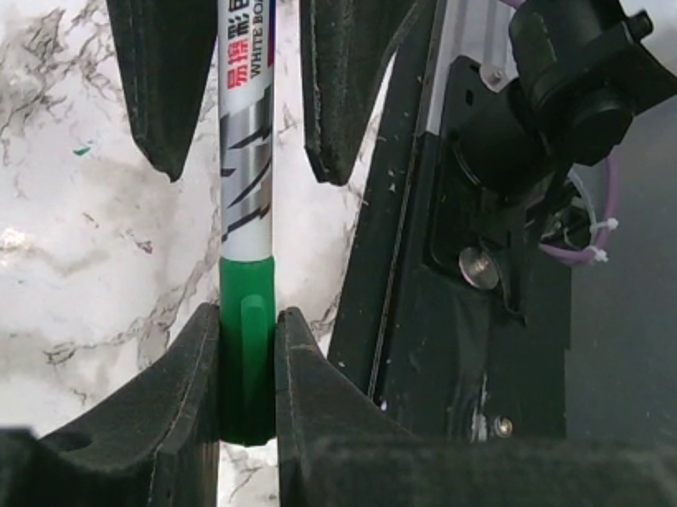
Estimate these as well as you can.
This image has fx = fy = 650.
Measured in 3D, the distance from the marker at column 245, row 86 to the spot at pixel column 416, row 324 is 28 centimetres.
The marker at column 245, row 86 lies at roughly 11 centimetres from the camera.
Between the spot at pixel column 390, row 159 and the spot at pixel column 170, row 248, the greater distance from the camera belongs to the spot at pixel column 390, row 159.
